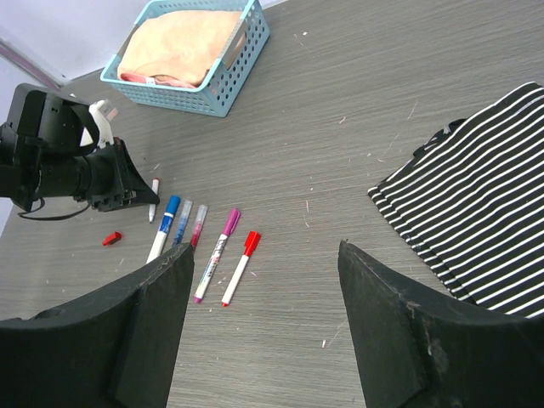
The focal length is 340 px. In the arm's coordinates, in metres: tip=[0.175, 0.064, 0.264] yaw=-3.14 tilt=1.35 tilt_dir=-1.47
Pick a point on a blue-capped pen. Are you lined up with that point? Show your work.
Blue-capped pen: at (188, 204)
Spot straight below the gripper: (362, 319)
Gap right in the picture ≈ -0.248 m
Gap up in the picture ≈ 0.186 m
Picture right, in the arm's axes = (cos(yaw), sin(yaw)) = (cos(-3.14), sin(-3.14)) = (-1.000, -0.002)
Picture up, in the arm's axes = (-sin(yaw), cos(yaw)) = (0.002, -1.000)
Move = gap right * picture right + gap up * picture up = -0.248 * (-1.000, -0.002) + 0.186 * (0.002, -1.000) = (0.248, -0.186) m
Target = tip + move = (0.175, 0.064) + (0.248, -0.186) = (0.423, -0.122) m
Distance to move = sqrt(0.248^2 + (-0.186)^2) = 0.310 m
Lined up (within 0.02 m)? 0.310 >= 0.02, so no
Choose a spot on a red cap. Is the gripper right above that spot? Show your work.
Red cap: at (253, 237)
Spot straight below the gripper: (362, 319)
Gap right in the picture ≈ -0.127 m
Gap up in the picture ≈ 0.109 m
Picture right, in the arm's axes = (cos(yaw), sin(yaw)) = (cos(-3.14), sin(-3.14)) = (-1.000, -0.002)
Picture up, in the arm's axes = (-sin(yaw), cos(yaw)) = (0.002, -1.000)
Move = gap right * picture right + gap up * picture up = -0.127 * (-1.000, -0.002) + 0.109 * (0.002, -1.000) = (0.127, -0.109) m
Target = tip + move = (0.175, 0.064) + (0.127, -0.109) = (0.302, -0.045) m
Distance to move = sqrt(0.127^2 + (-0.109)^2) = 0.167 m
Lined up (within 0.02 m)? 0.167 >= 0.02, so no
